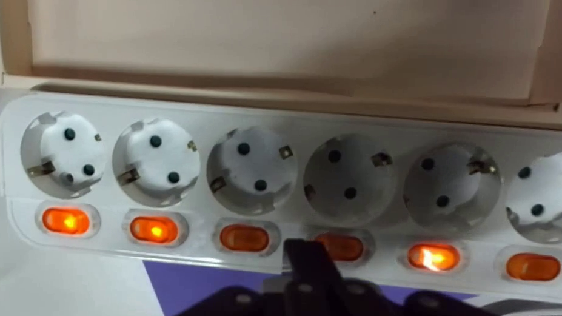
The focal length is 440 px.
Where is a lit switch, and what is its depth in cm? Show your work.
Location: (433, 256)
Edges: (407, 255), (460, 259)
Size in the image = √((460 − 407)² + (259 − 255)²) = 53 px
Actual size ≈ 2.3 cm
Distance from the camera = focal length × actual size ÷ size in the image = 440 × 2.3 ÷ 53 = 19.1 cm
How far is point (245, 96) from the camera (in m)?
0.195
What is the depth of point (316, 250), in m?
0.157
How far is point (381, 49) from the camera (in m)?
0.211
